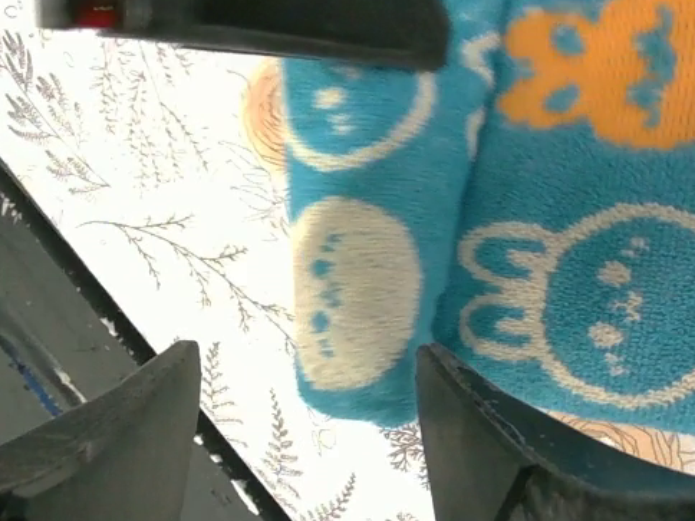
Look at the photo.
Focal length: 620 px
(1) How big is the gap between the gripper tips and the cloth at 589,205?
Solution: The separation between the fingertips and the cloth at 589,205 measures 80 mm.
